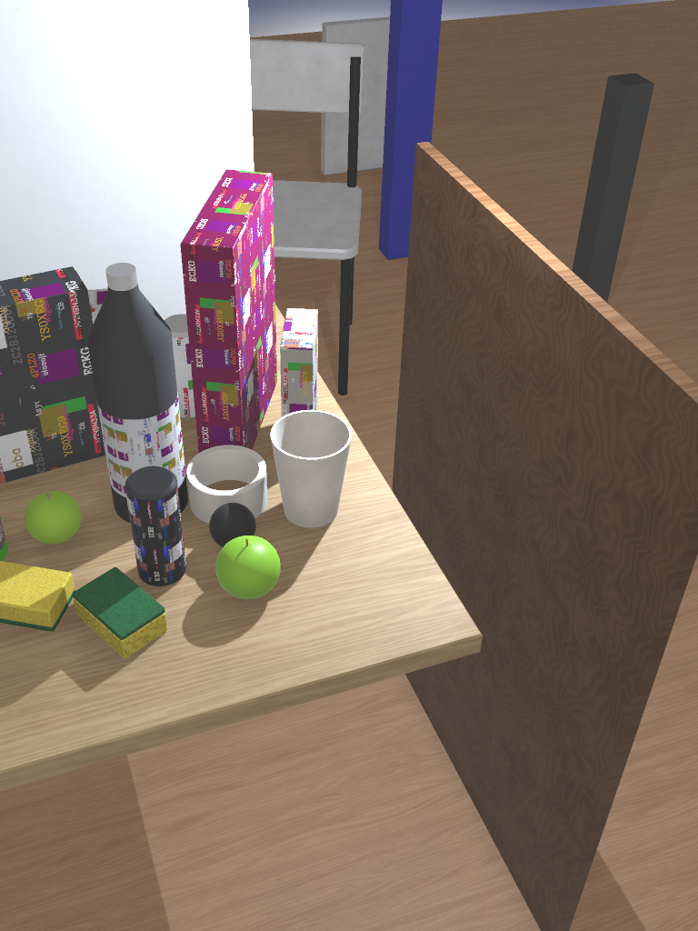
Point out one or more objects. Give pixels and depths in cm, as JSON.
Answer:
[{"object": "box", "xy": [299, 361], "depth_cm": 118.5}, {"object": "sponge", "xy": [120, 612], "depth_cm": 103.2}]

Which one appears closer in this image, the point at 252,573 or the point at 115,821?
the point at 252,573

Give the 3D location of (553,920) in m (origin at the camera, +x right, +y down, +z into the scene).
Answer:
(0.334, 0.741, 1.647)

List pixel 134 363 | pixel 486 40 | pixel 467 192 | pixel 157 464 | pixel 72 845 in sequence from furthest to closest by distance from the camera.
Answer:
pixel 486 40 > pixel 72 845 > pixel 467 192 > pixel 157 464 > pixel 134 363

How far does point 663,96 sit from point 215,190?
4.311 metres

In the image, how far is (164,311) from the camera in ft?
5.489

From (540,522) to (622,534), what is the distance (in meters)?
0.203

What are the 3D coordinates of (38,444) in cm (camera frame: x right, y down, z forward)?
(-37.6, -2.6, 122.5)

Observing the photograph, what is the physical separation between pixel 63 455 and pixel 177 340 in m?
0.200

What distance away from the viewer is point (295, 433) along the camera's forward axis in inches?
46.61

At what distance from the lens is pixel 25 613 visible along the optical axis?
104.4 centimetres

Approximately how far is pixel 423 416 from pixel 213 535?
671mm

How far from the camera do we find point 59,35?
1.360 metres

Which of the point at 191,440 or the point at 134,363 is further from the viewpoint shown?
the point at 191,440

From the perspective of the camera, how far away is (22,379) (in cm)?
116.4

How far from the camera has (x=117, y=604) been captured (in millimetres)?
1041

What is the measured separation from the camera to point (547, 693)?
1.490 m

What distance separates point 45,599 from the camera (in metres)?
1.048
